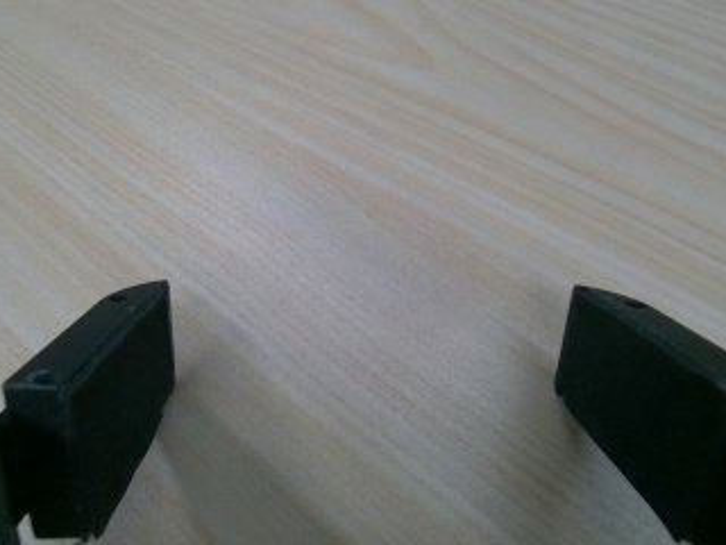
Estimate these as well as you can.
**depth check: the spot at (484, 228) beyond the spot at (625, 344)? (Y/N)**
Y.

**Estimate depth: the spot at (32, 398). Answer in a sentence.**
I'd say 54 mm.

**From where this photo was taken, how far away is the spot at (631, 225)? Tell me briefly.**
Maybe 130 mm.

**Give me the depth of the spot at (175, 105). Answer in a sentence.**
It's roughly 138 mm from the lens.

